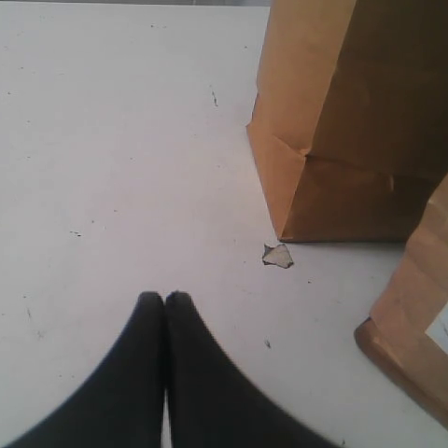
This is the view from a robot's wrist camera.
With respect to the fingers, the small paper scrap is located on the right.
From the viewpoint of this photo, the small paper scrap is 31 centimeters away.
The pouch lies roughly 16 centimeters from the fingertips.
